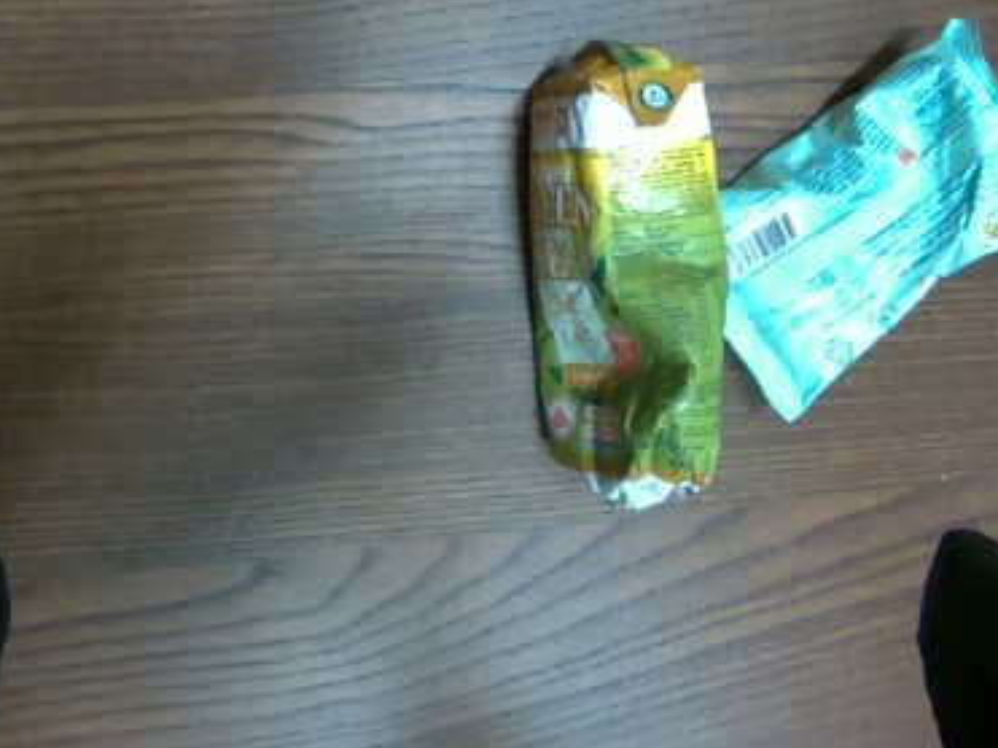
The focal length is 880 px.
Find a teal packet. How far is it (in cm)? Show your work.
Pixel: (905, 189)
Endpoints: (808, 123), (927, 290)
Apparent size = √((927 − 808)² + (290 − 123)²) = 205 px
Physical size ≈ 7.1 cm
Depth = focal length × physical size ÷ apparent size = 880 × 7.1 ÷ 205 = 30.5 cm
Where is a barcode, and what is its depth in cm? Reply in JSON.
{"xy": [773, 238], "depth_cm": 29.4}
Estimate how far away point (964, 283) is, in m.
0.33
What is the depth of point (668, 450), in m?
0.26
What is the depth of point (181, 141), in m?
0.29
